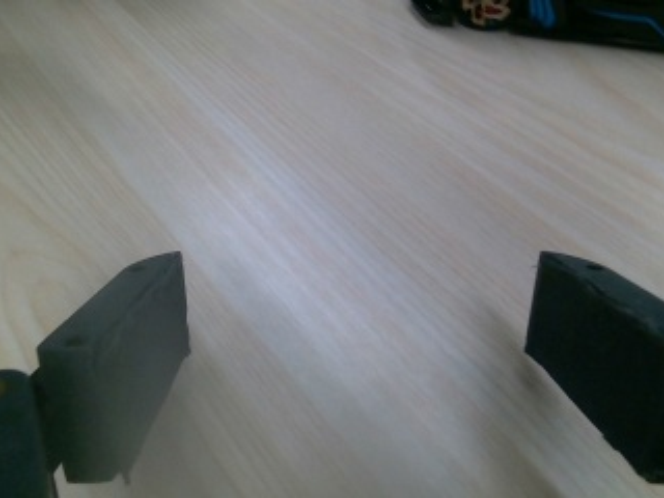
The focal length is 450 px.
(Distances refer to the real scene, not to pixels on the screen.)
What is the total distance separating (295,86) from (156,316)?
0.10 m

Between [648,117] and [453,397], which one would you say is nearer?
[453,397]

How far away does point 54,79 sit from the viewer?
155mm

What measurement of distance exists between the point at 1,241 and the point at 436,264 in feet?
0.40

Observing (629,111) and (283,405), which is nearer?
(283,405)

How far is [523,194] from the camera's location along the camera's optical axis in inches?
5.19

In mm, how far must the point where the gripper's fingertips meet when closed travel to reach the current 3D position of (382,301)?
11

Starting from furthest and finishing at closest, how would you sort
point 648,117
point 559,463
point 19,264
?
1. point 648,117
2. point 19,264
3. point 559,463

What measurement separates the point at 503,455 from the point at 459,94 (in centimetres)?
11.0

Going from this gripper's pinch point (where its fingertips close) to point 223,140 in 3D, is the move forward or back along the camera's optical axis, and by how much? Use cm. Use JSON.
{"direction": "forward", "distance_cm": 2.9}

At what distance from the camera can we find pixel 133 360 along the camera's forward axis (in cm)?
6.8

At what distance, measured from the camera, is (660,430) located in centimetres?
6.3

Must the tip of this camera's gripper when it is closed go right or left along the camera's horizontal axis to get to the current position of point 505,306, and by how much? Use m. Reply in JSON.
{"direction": "right", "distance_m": 0.038}

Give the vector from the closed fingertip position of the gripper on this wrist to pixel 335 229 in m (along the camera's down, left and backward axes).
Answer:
(-0.012, 0.005, -0.013)

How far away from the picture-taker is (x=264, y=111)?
0.15 meters

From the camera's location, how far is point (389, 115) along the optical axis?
0.482 ft

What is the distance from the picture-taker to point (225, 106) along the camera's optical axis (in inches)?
5.85

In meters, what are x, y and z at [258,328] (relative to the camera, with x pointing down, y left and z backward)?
(0.020, 0.018, -0.112)

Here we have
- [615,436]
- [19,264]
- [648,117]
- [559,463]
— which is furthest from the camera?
[648,117]

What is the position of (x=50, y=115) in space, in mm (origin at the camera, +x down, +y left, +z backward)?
(-45, 94, -147)

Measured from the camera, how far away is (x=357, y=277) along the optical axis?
0.12 meters

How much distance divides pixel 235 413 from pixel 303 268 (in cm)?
4.0

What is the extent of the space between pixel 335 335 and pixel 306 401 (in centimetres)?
1.7

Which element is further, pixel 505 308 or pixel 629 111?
pixel 629 111

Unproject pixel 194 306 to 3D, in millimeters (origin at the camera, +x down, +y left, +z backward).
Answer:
(15, 35, -114)

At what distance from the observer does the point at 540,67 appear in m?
0.16

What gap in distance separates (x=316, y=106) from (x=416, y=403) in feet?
0.32
